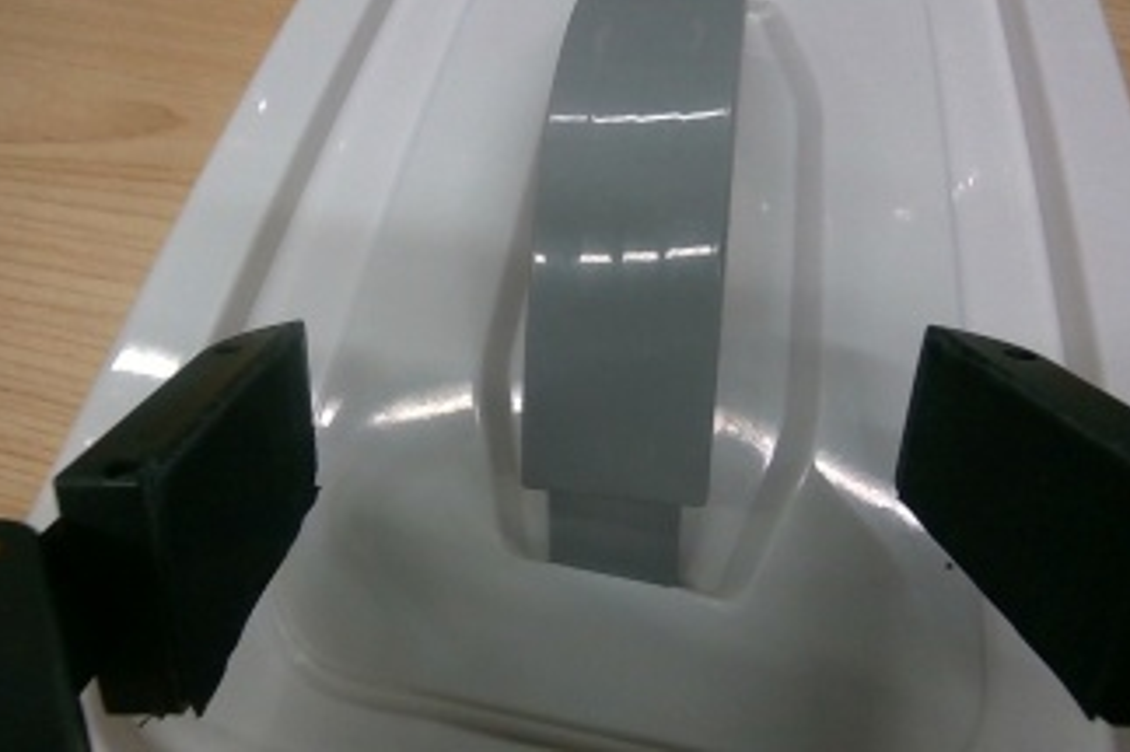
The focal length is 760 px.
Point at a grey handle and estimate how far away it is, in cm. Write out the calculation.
Location: (638, 295)
Edges: (532, 261), (724, 275)
Span in the image = √((724 − 532)² + (275 − 261)²) = 193 px
True span ≈ 2.4 cm
Depth = focal length × true span / span in the image = 760 × 2.4 / 193 = 9.5 cm
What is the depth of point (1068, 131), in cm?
15.7
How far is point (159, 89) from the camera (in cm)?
16.5
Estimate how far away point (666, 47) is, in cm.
10.4
